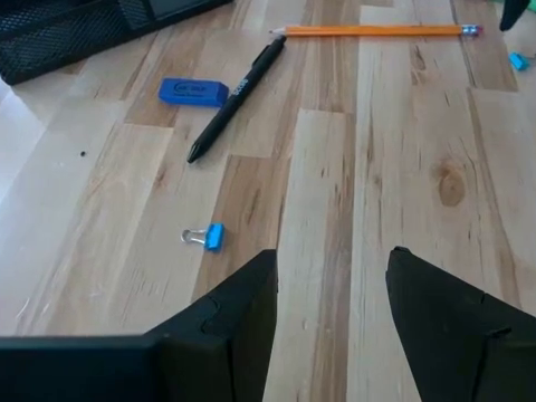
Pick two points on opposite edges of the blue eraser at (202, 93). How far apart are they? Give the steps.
Actual span ≈ 5.0 cm
Endpoints: (159, 90), (227, 95)
Span in the image = √((227 − 159)² + (95 − 90)²) = 68 px
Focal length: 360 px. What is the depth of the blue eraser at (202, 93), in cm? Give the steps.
Distance from the camera = focal length × actual span / span in the image = 360 × 5.0 / 68 = 26.5 cm
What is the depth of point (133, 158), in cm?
24.2
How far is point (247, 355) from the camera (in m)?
0.069
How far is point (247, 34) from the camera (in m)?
0.311
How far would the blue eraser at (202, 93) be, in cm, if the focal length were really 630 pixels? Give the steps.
Distance from the camera = focal length × actual span / span in the image = 630 × 5.0 / 68 = 46.3 cm
